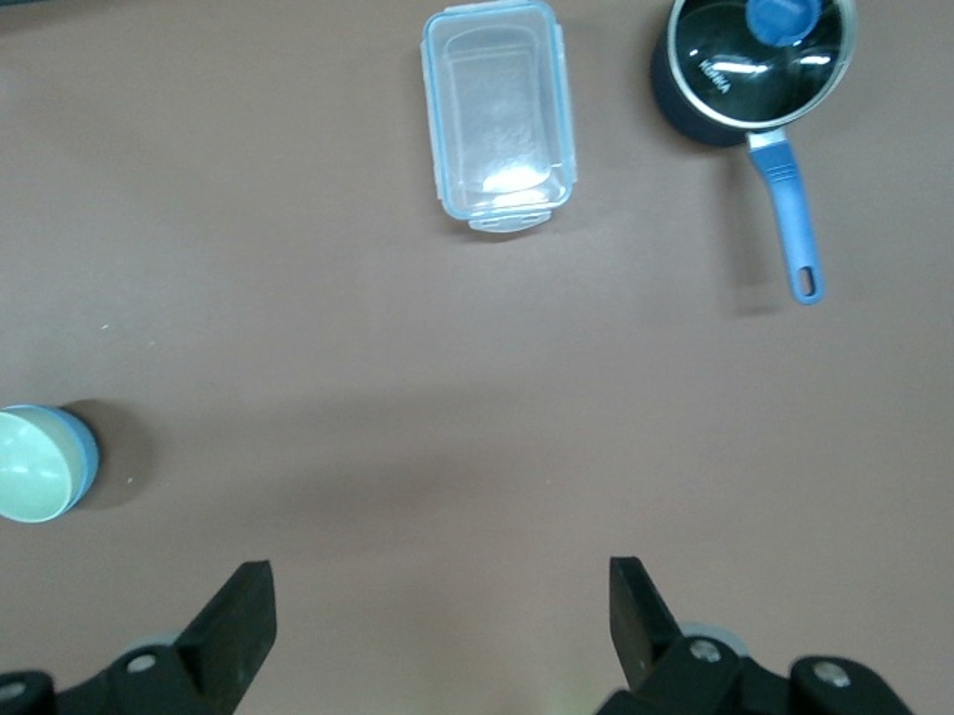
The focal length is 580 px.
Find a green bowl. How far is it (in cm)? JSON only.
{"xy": [27, 466], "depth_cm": 64.4}
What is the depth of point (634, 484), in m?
0.668
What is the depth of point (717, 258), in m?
0.638
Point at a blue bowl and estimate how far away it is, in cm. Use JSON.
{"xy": [84, 452], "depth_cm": 63.6}
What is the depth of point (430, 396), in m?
0.667
